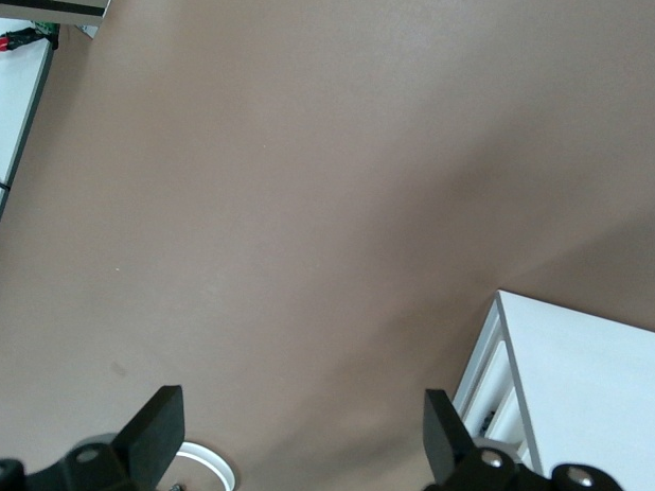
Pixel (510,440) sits 41.8 centimetres from the camera.
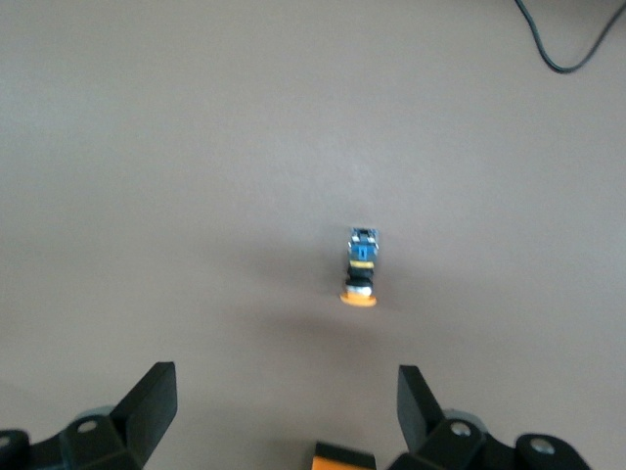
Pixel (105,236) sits 44.6 centimetres from the camera.
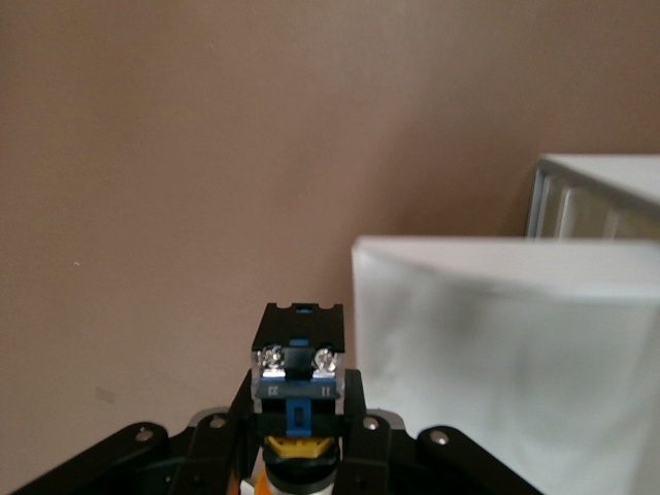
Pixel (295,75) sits 38.7 centimetres from the camera.
